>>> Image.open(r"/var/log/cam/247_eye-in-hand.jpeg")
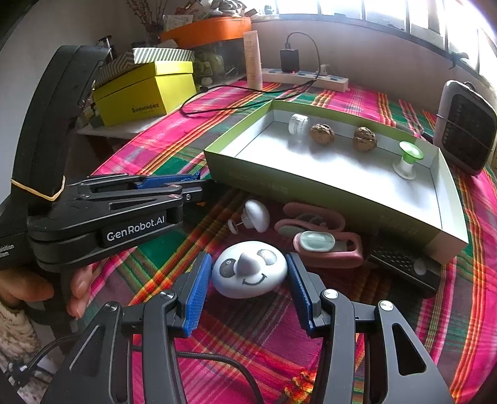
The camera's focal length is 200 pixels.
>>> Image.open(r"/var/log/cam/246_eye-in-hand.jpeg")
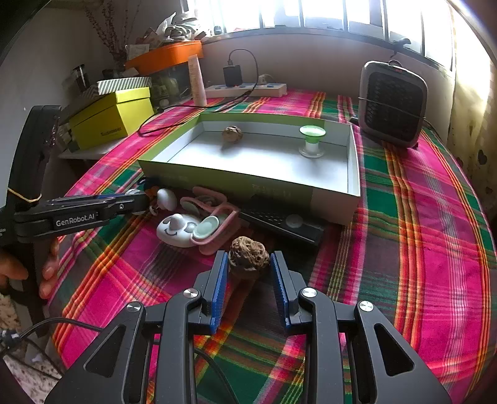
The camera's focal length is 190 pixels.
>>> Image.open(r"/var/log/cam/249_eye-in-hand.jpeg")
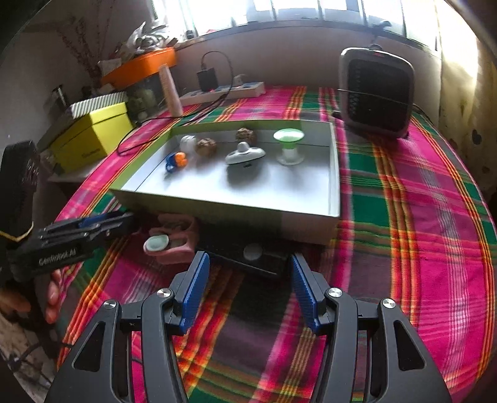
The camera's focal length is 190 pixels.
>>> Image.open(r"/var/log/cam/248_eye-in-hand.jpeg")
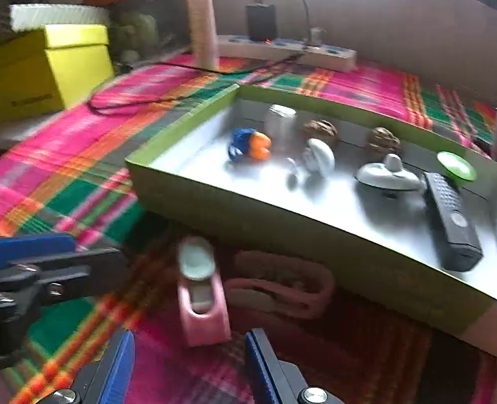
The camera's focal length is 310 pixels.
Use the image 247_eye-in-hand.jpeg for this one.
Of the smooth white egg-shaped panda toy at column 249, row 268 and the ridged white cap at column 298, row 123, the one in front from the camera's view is the smooth white egg-shaped panda toy.
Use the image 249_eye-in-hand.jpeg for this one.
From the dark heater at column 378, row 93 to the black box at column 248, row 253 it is 0.262 m.
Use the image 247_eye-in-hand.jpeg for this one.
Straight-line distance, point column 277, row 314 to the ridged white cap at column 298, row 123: 0.201 m.
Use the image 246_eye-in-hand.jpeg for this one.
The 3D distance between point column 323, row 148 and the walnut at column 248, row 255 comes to 0.189 m.
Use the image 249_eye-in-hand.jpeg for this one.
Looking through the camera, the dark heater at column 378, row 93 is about 0.178 m away.
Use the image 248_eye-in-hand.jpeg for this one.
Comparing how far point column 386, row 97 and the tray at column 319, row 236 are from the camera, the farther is point column 386, row 97.
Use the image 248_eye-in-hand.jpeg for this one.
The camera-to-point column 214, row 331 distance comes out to 0.113 m.
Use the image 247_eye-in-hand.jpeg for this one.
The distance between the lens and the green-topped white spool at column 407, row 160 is 0.156 m.
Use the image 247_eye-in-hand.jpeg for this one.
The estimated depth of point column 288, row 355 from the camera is 0.087 m.
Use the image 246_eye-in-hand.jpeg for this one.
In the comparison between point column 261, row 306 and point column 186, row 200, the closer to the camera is point column 261, row 306.
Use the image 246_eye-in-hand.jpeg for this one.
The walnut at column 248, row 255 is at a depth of 0.119 m.
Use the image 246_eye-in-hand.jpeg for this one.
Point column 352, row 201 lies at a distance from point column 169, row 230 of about 0.144 m.
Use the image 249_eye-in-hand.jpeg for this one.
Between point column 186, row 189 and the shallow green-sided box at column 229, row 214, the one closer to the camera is the shallow green-sided box at column 229, row 214.
